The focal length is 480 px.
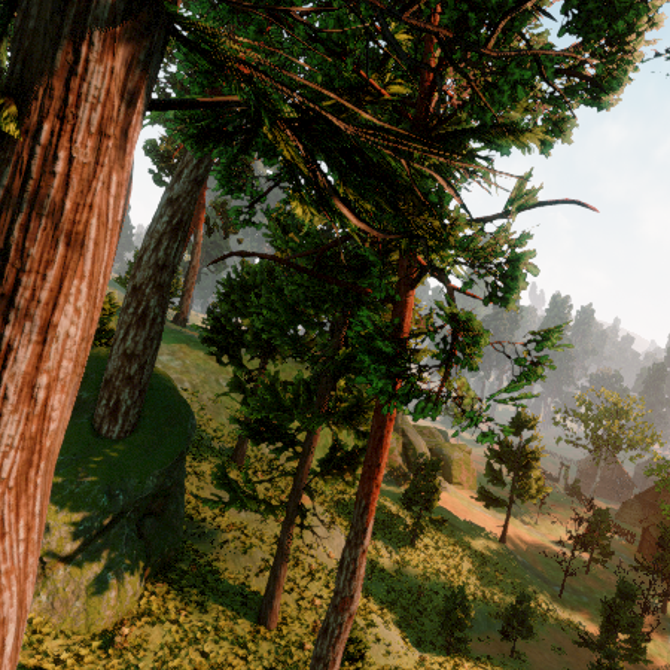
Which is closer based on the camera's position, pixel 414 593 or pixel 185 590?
pixel 185 590

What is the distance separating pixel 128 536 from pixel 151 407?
5.32 m

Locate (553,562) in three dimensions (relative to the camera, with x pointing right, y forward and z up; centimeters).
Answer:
(1988, 4021, -2077)

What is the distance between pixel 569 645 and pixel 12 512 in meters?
34.8

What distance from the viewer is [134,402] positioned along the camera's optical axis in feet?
60.4

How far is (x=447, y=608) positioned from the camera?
23879 millimetres

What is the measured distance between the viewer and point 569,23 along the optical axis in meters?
8.51

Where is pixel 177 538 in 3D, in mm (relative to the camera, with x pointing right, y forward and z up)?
(-5961, 18466, -7913)

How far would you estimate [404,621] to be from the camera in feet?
78.4

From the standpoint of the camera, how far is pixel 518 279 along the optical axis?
8402 mm

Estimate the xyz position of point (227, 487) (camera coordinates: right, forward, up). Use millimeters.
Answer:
(-3687, 16682, -5400)

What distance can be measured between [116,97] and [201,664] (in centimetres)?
1609

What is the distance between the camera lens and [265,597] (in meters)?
18.0

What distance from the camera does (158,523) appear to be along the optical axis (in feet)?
59.5

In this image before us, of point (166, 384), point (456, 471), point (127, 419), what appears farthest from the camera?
point (456, 471)

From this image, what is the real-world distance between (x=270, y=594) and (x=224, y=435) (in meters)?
18.7

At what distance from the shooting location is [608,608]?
80.9ft

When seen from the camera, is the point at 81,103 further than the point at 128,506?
No

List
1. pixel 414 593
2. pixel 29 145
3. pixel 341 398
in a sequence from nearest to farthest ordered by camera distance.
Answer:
pixel 29 145, pixel 341 398, pixel 414 593

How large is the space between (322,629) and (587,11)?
14578mm

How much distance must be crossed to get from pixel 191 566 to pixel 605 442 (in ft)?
180

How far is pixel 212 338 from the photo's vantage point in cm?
3055
